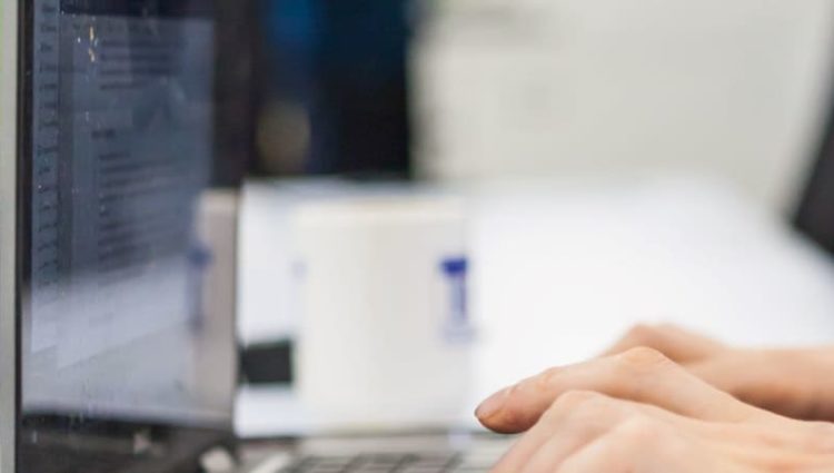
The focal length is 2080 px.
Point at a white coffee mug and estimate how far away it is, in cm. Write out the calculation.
Position in the image: (384, 312)
Endpoints: (379, 196), (386, 427)
Size in pixels = sqrt((386 - 379)**2 + (427 - 196)**2) = 231 px
Physical size ~ 9.8 cm
Distance = focal length * physical size / size in pixels = 2080 * 9.8 / 231 = 88.2 cm
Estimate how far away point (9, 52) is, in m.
0.630
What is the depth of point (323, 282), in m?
0.878
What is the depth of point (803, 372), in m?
0.781
